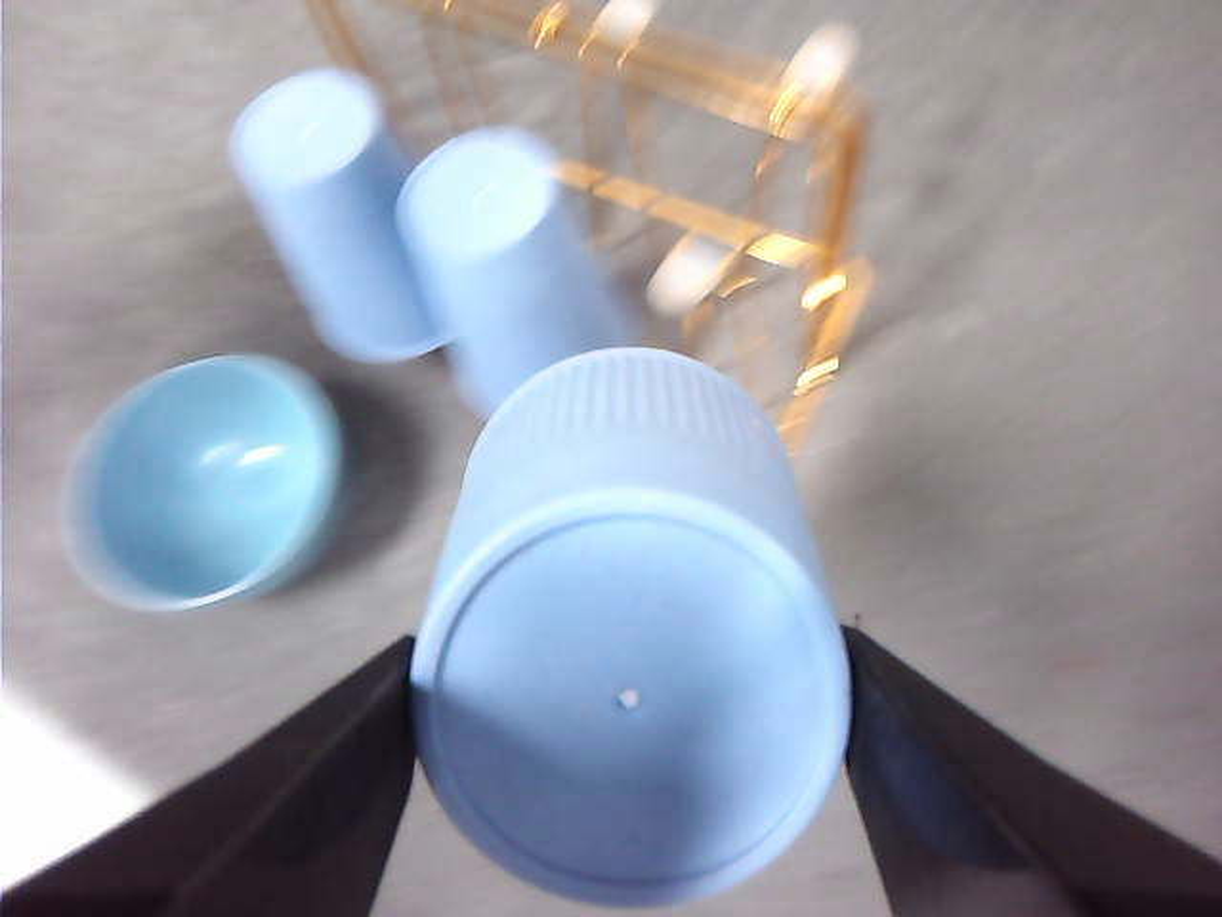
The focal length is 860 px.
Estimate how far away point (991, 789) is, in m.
0.080
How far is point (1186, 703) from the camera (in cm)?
35.8
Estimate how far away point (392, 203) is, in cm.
34.0
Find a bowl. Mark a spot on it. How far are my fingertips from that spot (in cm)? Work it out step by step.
Where the fingertips would meet: at (633, 662), depth: about 12.3 cm
Bowl: at (201, 478), depth: about 43.9 cm
Forward = object depth - fingertip depth = 43.9 - 12.3 = 31.6 cm
Right of the fingertips: about -21.7 cm
Down from the fingertips: about -1.8 cm
Total distance = sqrt(forward^2 + right^2 + down^2) = sqrt(31.6^2 + (-21.7)^2 + (-1.8)^2) = 38.4 cm
